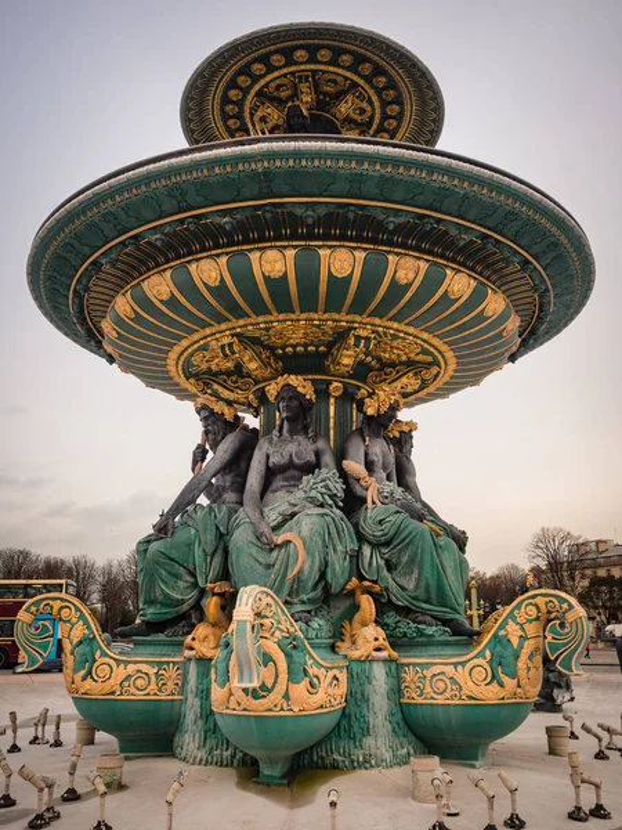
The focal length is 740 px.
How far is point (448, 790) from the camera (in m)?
4.93
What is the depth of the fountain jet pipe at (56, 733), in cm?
814.8
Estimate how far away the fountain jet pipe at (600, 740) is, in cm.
701.6
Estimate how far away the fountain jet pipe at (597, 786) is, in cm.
491.8
